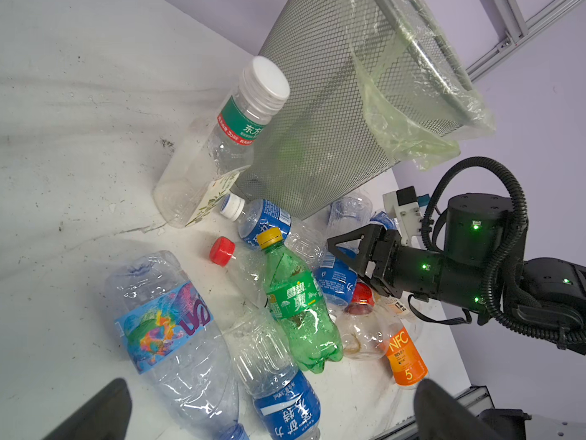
In image coordinates where y increases downward, which object has the bigger y value: the white cap located at (233,203) or the green bottle located at (297,304)?
A: the white cap
B: the green bottle
B
If I nudge the white cap located at (233,203) horizontally to increase its separation from the gripper, does it move right or left?
A: right
B: left
B
